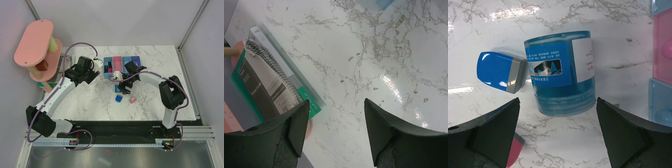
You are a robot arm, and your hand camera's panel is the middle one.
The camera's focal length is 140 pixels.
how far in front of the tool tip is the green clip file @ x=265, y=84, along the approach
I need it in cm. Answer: 17.9 centimetres.
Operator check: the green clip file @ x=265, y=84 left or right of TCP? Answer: From what I can see, left.
